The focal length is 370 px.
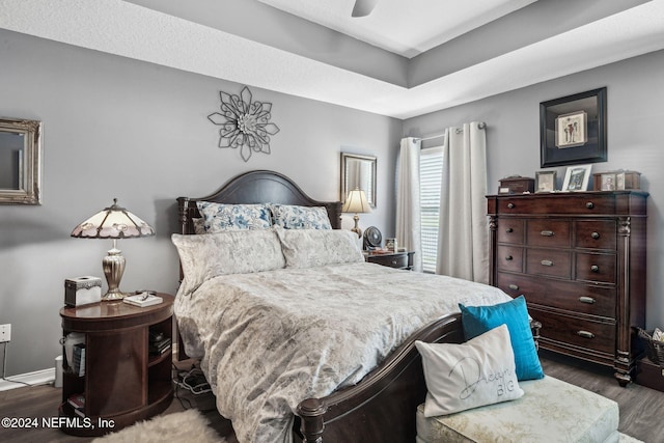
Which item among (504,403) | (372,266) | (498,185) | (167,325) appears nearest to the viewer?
(504,403)

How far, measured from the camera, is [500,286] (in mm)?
3373

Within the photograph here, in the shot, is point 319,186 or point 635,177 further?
point 319,186

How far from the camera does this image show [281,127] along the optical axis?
3.79m

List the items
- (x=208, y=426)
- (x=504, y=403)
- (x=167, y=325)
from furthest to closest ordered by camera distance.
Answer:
(x=167, y=325), (x=208, y=426), (x=504, y=403)

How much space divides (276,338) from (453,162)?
3.15 meters

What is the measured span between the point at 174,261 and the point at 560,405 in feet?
9.33

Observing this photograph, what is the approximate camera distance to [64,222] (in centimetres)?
270

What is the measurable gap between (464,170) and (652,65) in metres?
1.68

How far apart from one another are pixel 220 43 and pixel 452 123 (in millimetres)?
2708

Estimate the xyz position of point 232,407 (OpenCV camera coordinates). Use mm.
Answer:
(-466, 873, 1732)

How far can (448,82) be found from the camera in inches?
139

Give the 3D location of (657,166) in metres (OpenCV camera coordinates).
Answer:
(2.47, -0.42, 2.80)

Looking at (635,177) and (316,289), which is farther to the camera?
(635,177)

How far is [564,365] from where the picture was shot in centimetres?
302

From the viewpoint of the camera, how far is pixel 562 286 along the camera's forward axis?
9.64ft

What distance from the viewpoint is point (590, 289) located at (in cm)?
279

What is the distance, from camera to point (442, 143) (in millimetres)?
4395

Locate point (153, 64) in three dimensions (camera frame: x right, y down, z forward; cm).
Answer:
(-148, -130, 305)

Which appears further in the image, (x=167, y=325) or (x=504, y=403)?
(x=167, y=325)

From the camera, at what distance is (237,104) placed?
3.48 metres

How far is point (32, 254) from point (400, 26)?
10.9ft

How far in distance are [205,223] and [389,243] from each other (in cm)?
209
